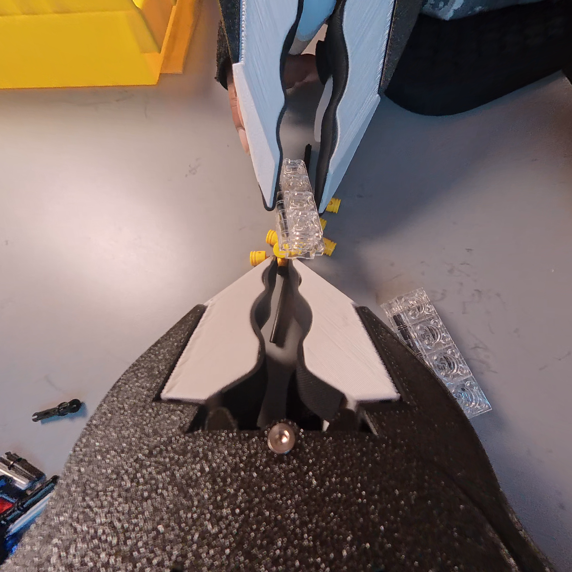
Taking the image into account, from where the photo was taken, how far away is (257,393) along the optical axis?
7.3 centimetres

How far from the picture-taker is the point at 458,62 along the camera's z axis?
184 mm

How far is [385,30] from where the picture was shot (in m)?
0.113

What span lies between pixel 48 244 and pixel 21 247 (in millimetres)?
19

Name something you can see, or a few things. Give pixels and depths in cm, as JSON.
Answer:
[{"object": "block", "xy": [298, 216], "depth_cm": 12.7}, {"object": "loose black pin", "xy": [57, 410], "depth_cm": 13.3}, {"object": "thin black axle", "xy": [277, 312], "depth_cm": 14.9}, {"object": "yellow bin", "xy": [77, 46], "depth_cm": 18.0}]

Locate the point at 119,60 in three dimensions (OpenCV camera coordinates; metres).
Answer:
(-0.131, -0.178, 0.189)

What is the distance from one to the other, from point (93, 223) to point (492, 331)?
0.276 metres

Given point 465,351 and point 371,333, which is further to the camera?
point 465,351

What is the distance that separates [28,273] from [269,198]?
17.6 centimetres

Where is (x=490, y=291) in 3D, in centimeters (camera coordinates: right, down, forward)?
(12.8, 0.4, 15.0)

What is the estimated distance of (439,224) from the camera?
0.166 meters

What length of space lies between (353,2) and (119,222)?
0.608 feet

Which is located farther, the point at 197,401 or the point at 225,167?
the point at 225,167

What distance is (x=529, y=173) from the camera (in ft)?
0.573

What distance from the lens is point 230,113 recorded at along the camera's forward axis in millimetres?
205

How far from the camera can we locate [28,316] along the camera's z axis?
6.16 inches

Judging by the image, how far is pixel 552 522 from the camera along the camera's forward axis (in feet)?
0.376
